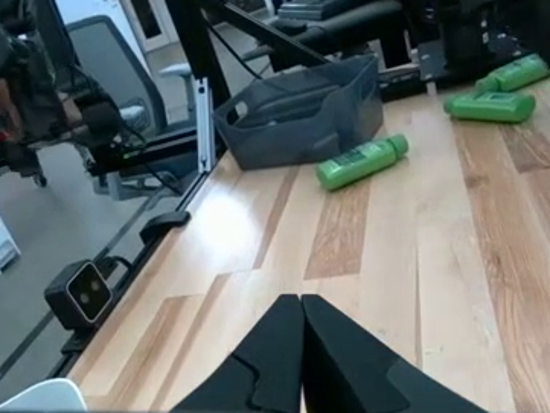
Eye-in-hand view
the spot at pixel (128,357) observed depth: 15.0 inches
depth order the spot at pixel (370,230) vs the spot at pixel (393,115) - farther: the spot at pixel (393,115)
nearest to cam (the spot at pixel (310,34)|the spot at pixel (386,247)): the spot at pixel (386,247)
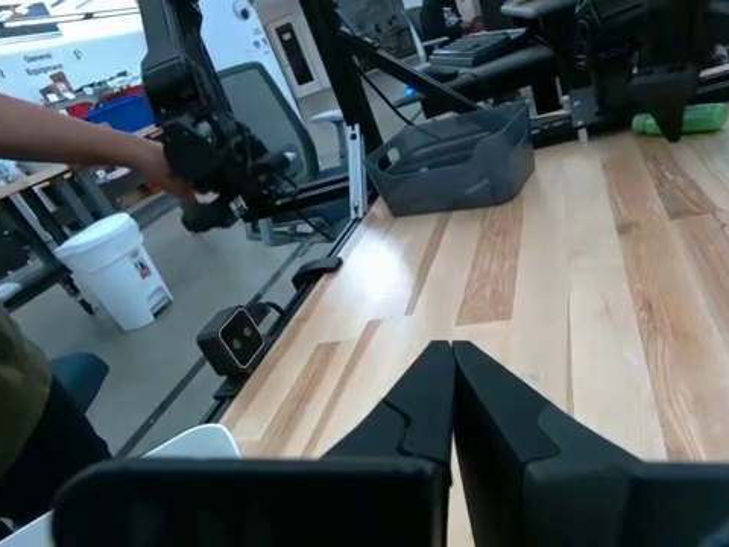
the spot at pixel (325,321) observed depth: 19.2 inches
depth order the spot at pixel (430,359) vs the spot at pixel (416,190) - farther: the spot at pixel (416,190)
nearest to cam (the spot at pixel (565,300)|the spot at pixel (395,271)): the spot at pixel (565,300)
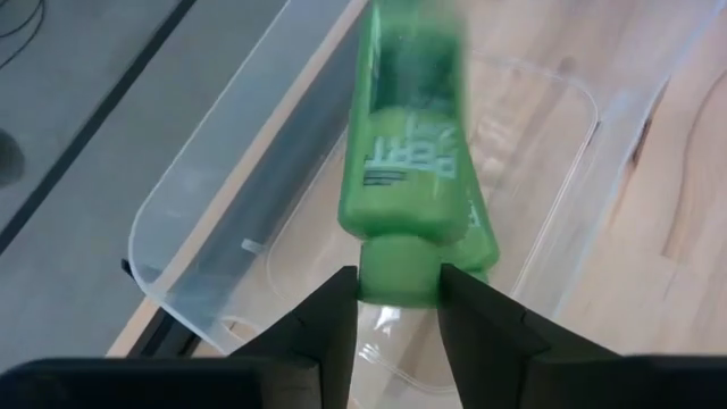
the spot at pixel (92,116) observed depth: 50.1 inches
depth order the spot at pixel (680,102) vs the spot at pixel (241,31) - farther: the spot at pixel (241,31)
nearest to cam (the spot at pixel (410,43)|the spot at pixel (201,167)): the spot at pixel (410,43)
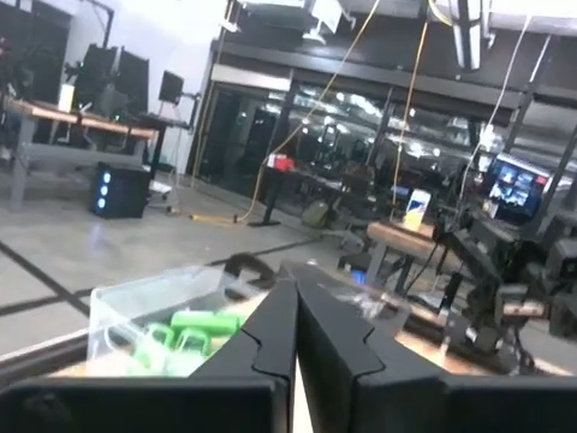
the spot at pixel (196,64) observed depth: 187.4 inches
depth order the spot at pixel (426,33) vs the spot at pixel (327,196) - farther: the spot at pixel (327,196)
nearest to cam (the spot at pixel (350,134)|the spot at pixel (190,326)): the spot at pixel (190,326)
